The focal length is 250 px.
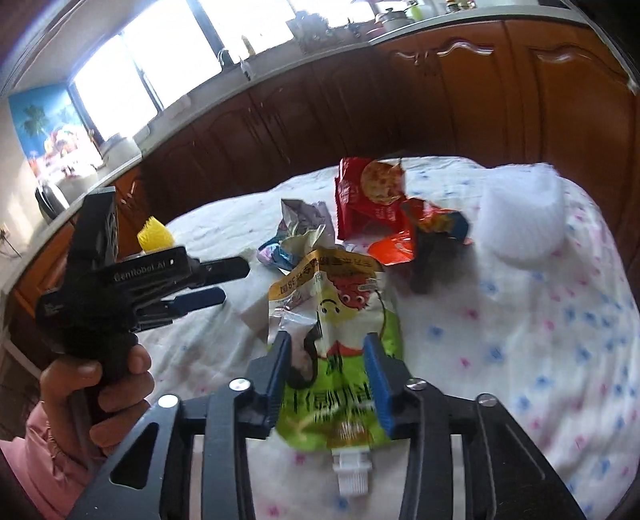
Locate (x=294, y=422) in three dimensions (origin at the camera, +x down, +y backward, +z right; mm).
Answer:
(73, -105, -15)

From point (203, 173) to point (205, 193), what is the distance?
0.416 ft

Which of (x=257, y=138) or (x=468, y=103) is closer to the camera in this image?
(x=468, y=103)

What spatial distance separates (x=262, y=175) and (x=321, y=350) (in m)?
1.332

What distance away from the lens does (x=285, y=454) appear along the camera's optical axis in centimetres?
11.4

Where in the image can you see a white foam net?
[524, 216]

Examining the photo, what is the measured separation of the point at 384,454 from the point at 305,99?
1382mm

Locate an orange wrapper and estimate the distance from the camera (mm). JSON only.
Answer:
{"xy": [400, 239], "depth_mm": 163}

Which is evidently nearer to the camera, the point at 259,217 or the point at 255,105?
the point at 259,217

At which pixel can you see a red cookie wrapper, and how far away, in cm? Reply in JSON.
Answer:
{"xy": [371, 191], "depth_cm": 21.1}

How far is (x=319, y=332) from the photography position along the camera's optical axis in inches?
4.94

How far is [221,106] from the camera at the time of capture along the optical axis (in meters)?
0.958

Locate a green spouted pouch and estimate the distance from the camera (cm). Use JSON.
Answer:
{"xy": [339, 383], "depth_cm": 11.1}

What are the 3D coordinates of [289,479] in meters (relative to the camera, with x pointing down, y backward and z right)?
(0.115, -0.101, -0.020)

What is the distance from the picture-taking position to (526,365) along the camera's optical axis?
94 millimetres

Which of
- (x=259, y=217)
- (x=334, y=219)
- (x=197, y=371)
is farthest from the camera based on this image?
(x=259, y=217)

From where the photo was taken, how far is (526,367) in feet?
0.305

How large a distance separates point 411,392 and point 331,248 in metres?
0.111

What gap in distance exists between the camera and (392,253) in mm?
158

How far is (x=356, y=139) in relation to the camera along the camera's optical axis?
122.9cm

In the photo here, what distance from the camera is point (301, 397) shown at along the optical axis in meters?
0.111
